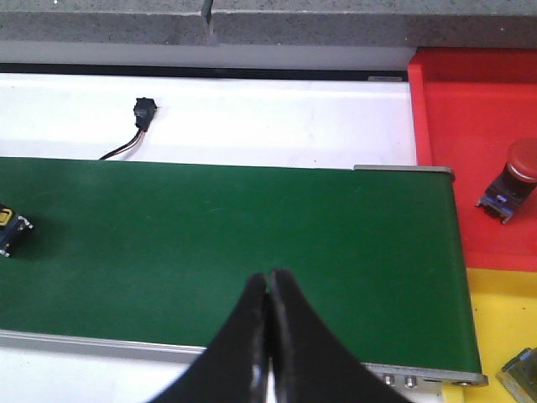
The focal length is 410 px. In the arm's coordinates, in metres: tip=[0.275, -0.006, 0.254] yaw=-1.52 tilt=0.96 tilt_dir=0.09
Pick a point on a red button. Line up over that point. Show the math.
Red button: at (523, 150)
Spot straight below the gripper: (294, 399)
Error right in the image ≈ 0.185 m
Error up in the image ≈ 0.166 m
Image right, in the arm's axes = (cos(yaw), sin(yaw)) = (cos(-1.52), sin(-1.52)) = (0.051, -0.999)
Image up, in the arm's axes = (-sin(yaw), cos(yaw)) = (0.999, 0.051)
Move = error right × image right + error up × image up = 0.185 × (0.051, -0.999) + 0.166 × (0.999, 0.051) = (0.175, -0.176) m
New position = tip + move = (0.275, -0.006) + (0.175, -0.176) = (0.450, -0.182) m
Distance to move = √(0.175² + (-0.176)²) = 0.248 m
Lined up before moving (within 0.02 m)? 0.248 ≥ 0.02, so no
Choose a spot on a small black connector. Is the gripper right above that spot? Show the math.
Small black connector: at (146, 107)
Spot straight below the gripper: (294, 399)
Error right in the image ≈ -0.153 m
Error up in the image ≈ 0.307 m
Image right, in the arm's axes = (cos(yaw), sin(yaw)) = (cos(-1.52), sin(-1.52)) = (0.051, -0.999)
Image up, in the arm's axes = (-sin(yaw), cos(yaw)) = (0.999, 0.051)
Move = error right × image right + error up × image up = -0.153 × (0.051, -0.999) + 0.307 × (0.999, 0.051) = (0.299, 0.169) m
New position = tip + move = (0.275, -0.006) + (0.299, 0.169) = (0.574, 0.163) m
Distance to move = √(0.299² + 0.169²) = 0.343 m
Lined up (within 0.02 m)? 0.343 ≥ 0.02, so no
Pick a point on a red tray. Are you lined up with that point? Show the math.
Red tray: at (474, 96)
Spot straight below the gripper: (294, 399)
Error right in the image ≈ 0.207 m
Error up in the image ≈ 0.297 m
Image right, in the arm's axes = (cos(yaw), sin(yaw)) = (cos(-1.52), sin(-1.52)) = (0.051, -0.999)
Image up, in the arm's axes = (-sin(yaw), cos(yaw)) = (0.999, 0.051)
Move = error right × image right + error up × image up = 0.207 × (0.051, -0.999) + 0.297 × (0.999, 0.051) = (0.307, -0.192) m
New position = tip + move = (0.275, -0.006) + (0.307, -0.192) = (0.582, -0.198) m
Distance to move = √(0.307² + (-0.192)²) = 0.362 m
Lined up (within 0.02 m)? 0.362 ≥ 0.02, so no
